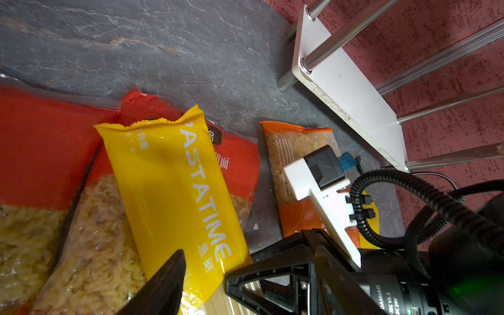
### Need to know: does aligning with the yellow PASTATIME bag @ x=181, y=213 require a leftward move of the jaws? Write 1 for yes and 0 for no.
1

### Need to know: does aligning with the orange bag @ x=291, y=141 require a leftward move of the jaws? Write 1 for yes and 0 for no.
0

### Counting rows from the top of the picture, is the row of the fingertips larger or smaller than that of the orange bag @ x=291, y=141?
larger

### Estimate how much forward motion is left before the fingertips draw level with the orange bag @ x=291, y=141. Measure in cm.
21

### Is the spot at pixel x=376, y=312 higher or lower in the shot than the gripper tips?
lower

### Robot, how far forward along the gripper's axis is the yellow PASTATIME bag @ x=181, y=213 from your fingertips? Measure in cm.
5

